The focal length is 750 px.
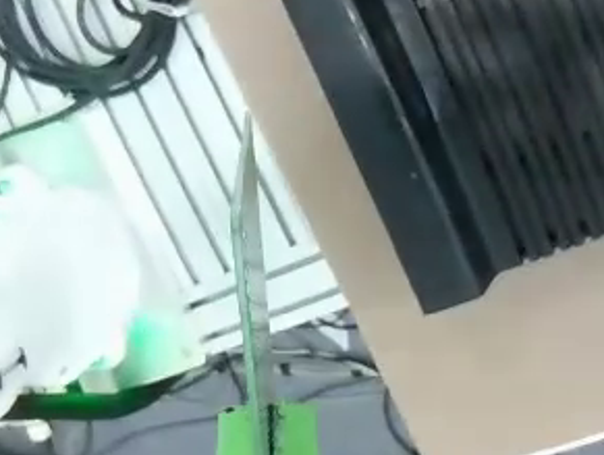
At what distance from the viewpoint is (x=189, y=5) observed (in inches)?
20.64

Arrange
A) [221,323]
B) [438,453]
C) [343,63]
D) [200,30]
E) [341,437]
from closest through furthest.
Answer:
[343,63]
[438,453]
[200,30]
[221,323]
[341,437]

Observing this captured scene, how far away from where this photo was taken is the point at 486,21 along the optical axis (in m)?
0.326

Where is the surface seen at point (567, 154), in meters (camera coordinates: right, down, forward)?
(0.123, -0.035, 0.334)

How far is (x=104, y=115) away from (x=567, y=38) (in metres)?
0.369

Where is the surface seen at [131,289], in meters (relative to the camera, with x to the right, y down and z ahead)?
(-0.136, 0.049, 0.589)

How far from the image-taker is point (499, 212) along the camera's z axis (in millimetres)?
347

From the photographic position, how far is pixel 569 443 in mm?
399

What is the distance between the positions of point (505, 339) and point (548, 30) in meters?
0.165

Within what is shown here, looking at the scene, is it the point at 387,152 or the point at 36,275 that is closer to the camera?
the point at 387,152

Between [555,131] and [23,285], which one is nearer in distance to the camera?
[555,131]

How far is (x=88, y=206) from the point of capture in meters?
0.567

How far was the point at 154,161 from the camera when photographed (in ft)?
1.873

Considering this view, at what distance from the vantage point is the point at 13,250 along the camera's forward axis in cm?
49.9

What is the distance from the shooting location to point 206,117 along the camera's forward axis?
552 mm

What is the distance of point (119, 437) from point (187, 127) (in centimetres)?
128.9

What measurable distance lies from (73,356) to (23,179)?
0.147 meters

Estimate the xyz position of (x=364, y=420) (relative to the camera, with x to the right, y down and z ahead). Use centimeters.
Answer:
(12.2, 37.8, 143.9)

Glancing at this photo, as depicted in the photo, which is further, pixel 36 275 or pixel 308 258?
pixel 308 258

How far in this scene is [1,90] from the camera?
582mm

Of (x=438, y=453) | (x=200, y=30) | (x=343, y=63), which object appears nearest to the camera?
(x=343, y=63)

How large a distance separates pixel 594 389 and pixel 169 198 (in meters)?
0.344

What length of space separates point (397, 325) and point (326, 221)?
0.224 ft
